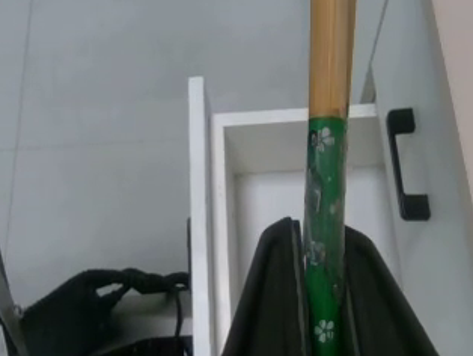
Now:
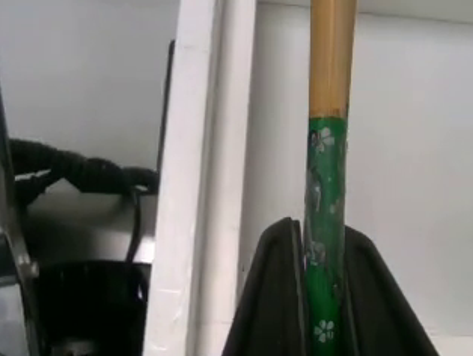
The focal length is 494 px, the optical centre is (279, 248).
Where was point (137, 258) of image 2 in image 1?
[182, 333]
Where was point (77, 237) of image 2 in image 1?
[141, 324]
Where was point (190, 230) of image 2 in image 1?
[206, 334]
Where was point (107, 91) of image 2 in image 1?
[145, 206]
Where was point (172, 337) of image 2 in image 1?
out of view
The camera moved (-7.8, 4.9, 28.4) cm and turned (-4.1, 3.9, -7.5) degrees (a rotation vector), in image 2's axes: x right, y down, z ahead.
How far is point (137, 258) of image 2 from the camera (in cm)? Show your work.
Same point in image 1: (182, 333)
Lens distortion: small
Corrected for the turn = (182, 333) rotated by (4.1, -3.9, 7.5) degrees = (140, 283)
Shift in y = 283 - 258 = 25 px
Pixels from centre = 283 - 248 = 35 px
Depth = (focal length * move down - pixels from centre * move ahead) / shift = (494 * 4.9 - 35 * 28.4) / 25 = (2420.6 - 994) / 25 = 1426.6 / 25 = 57.1 cm
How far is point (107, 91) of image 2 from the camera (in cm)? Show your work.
Same point in image 1: (145, 206)
Lens distortion: small
Corrected for the turn = (145, 206) rotated by (4.1, -3.9, 7.5) degrees = (116, 149)
Shift in y = 149 - 91 = 58 px
Pixels from centre = 149 - 248 = -99 px
Depth = (focal length * move down - pixels from centre * move ahead) / shift = (494 * 4.9 - (-99) * 28.4) / 58 = (2420.6 - (-2811.6)) / 58 = 5232.2 / 58 = 90.2 cm
